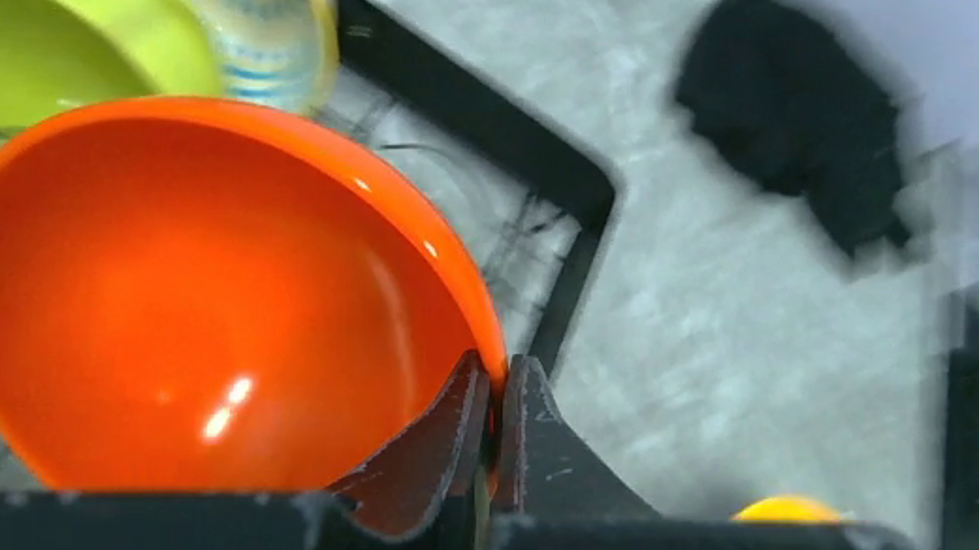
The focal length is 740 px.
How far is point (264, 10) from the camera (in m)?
0.339
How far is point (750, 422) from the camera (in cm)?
44.9
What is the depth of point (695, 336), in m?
0.458
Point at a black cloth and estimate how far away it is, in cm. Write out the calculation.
Position in the image: (774, 91)
Edges: (697, 31), (901, 190)
Size in pixels = √((901 - 697)² + (190 - 31)²) = 259 px
True size ≈ 21.7 cm
Depth = focal length × true size / size in pixels = 740 × 21.7 / 259 = 62.0 cm
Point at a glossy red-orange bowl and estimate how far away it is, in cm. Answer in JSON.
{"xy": [202, 296], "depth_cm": 17.0}
